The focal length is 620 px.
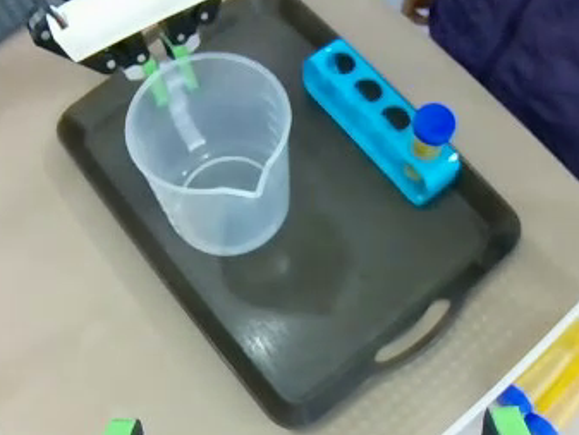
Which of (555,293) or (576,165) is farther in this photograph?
(576,165)

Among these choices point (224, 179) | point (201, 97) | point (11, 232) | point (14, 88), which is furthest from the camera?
point (14, 88)

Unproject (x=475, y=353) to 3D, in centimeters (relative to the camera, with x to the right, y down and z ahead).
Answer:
(16.6, 12.0, 53.0)

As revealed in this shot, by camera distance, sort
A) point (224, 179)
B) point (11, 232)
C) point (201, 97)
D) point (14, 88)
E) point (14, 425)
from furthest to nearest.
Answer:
point (14, 88)
point (11, 232)
point (14, 425)
point (224, 179)
point (201, 97)

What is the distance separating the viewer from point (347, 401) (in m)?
0.499

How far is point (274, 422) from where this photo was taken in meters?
0.517

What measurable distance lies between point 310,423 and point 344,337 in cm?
8.5

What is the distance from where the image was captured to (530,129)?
672mm

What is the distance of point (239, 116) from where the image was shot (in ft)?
1.386

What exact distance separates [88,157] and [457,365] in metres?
0.407

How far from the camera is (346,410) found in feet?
1.701

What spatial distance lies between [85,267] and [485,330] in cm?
37.9

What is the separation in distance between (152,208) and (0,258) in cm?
16.6

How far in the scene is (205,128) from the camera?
1.413 ft

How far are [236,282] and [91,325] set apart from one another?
0.142 m

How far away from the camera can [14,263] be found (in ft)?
1.894

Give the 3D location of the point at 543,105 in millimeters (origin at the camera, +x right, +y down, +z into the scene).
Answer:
(272, -123, 625)

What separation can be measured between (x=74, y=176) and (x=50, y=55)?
0.163 m

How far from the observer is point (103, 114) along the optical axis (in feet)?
2.047

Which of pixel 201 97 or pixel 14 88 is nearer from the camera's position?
pixel 201 97

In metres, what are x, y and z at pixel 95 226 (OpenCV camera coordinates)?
(-0.189, 0.007, 0.587)

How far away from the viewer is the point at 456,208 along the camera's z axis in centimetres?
57.4
